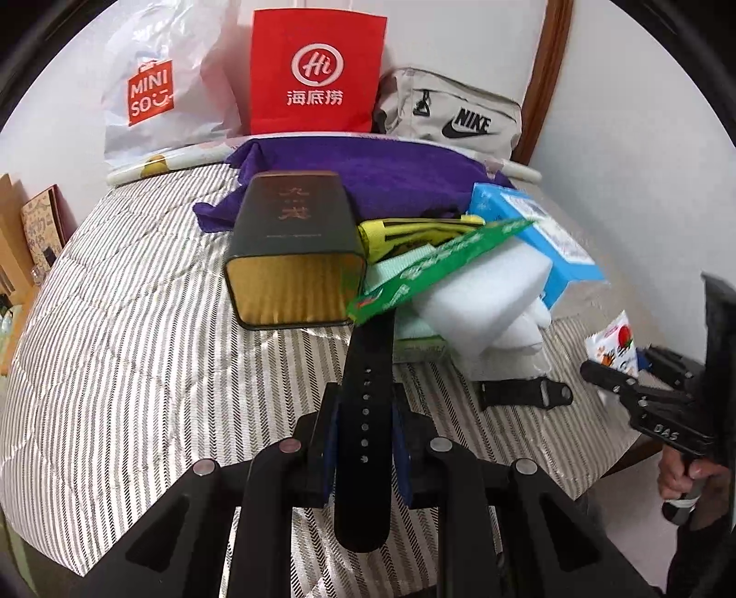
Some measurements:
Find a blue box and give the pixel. column 537, row 230
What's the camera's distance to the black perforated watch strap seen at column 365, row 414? Roughly 10.3 cm
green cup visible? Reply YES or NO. NO
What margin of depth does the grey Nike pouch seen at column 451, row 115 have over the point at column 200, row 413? Roughly 28.3 cm
